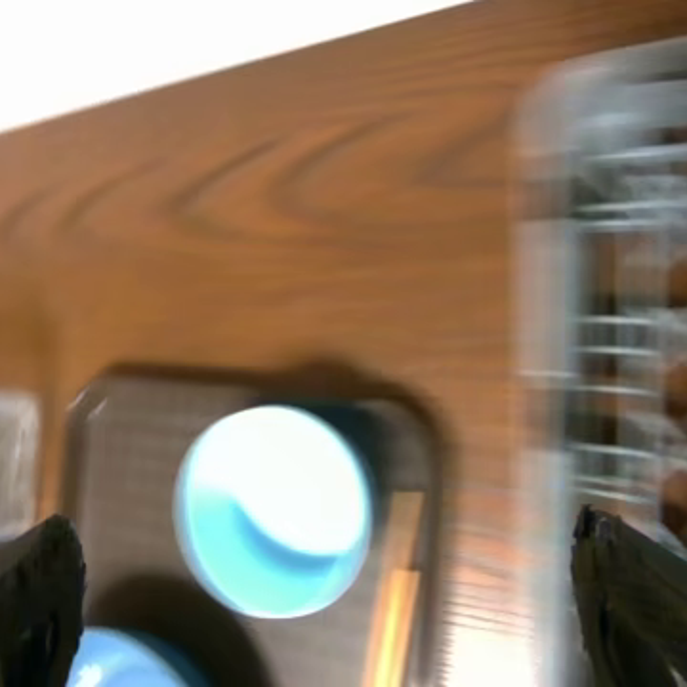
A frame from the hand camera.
How far away along the pointing direction is the small light-blue bowl at 275,510 from the gripper fingertips?
[A] 6 inches
[B] 10 inches
B
Where is the small light-blue bowl at 275,510 left-right relative to the gripper fingers, and how far?
[A] left: 1 inch
[B] right: 1 inch
A
